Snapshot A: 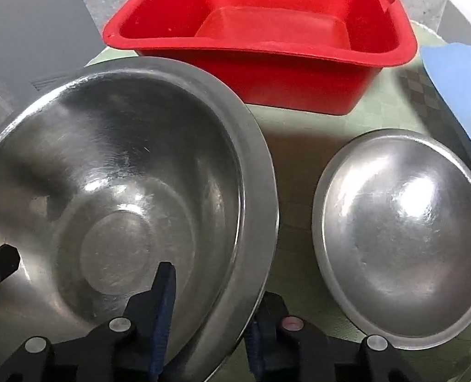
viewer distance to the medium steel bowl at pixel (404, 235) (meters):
0.135
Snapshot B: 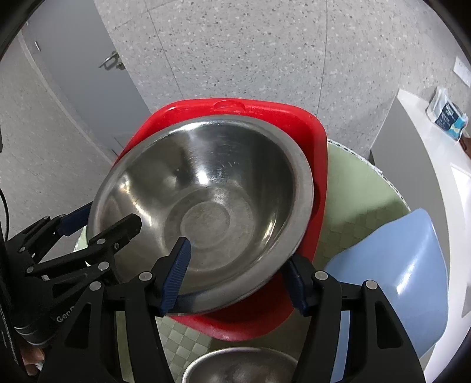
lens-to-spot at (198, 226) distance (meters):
0.173
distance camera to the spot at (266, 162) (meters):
0.155
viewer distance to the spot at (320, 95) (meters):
0.556
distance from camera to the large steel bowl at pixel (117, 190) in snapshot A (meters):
0.184
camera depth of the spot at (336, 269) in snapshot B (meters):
0.115
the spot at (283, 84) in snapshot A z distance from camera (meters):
0.177
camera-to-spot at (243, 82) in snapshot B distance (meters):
0.605
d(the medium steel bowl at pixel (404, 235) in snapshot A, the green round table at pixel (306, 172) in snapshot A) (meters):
0.077
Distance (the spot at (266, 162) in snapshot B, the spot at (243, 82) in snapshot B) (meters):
0.598
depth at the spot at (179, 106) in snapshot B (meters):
0.210
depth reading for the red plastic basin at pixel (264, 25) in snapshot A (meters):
0.263
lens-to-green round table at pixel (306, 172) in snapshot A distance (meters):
0.184
